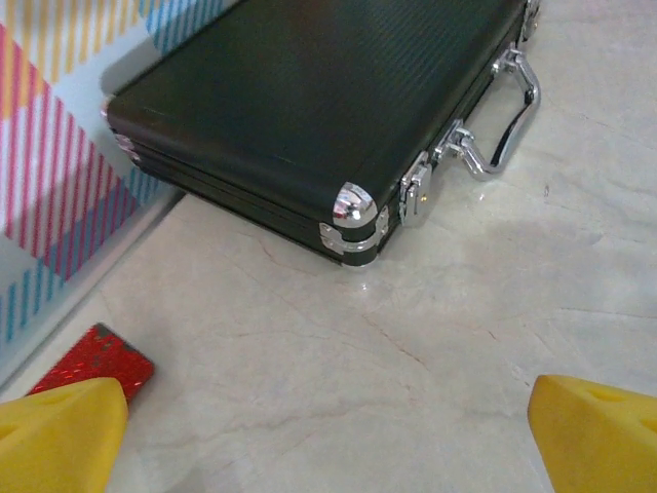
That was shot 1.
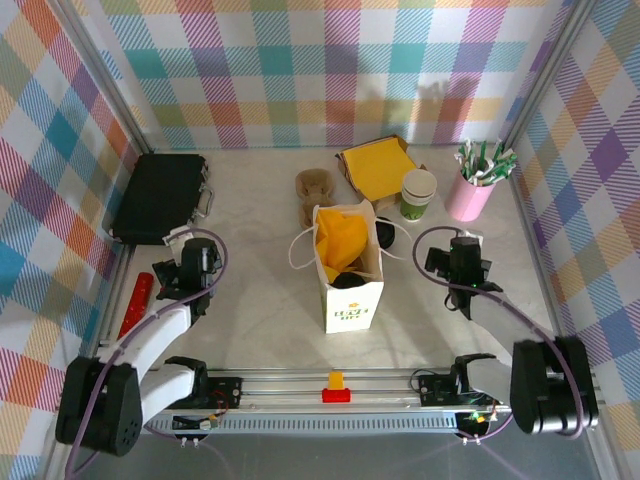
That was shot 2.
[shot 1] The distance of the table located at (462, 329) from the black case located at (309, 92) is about sixteen centimetres.
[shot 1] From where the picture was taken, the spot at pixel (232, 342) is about twenty-two centimetres away.
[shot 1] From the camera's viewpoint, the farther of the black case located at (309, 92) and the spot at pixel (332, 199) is the black case located at (309, 92).
